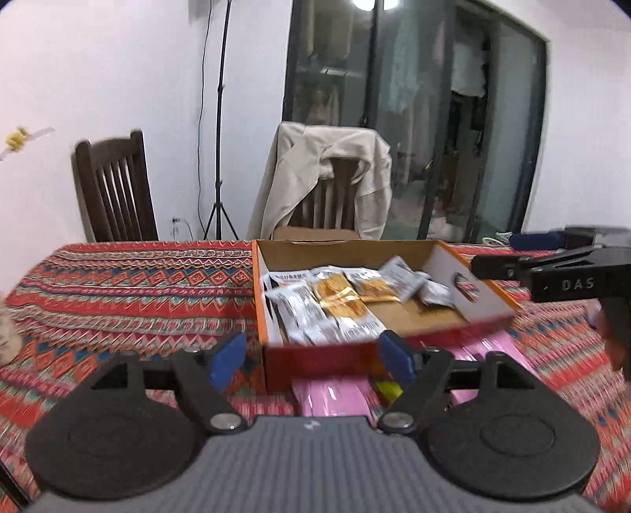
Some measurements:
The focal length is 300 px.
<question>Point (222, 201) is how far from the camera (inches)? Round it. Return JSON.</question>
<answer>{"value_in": 67}</answer>
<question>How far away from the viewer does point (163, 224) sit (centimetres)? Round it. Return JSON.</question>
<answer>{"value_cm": 123}</answer>
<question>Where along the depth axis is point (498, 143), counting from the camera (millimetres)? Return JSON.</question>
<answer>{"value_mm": 1980}</answer>
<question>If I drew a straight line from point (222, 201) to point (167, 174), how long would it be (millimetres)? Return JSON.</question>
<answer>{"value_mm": 540}</answer>
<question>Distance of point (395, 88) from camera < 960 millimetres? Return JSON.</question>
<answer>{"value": false}</answer>
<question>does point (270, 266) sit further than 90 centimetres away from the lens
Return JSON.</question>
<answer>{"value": false}</answer>
